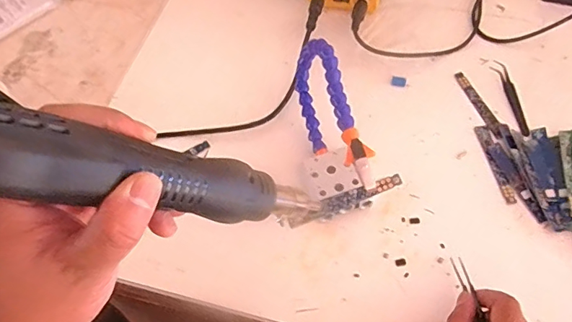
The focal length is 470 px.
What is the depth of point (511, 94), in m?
0.544
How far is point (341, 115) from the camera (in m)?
0.447
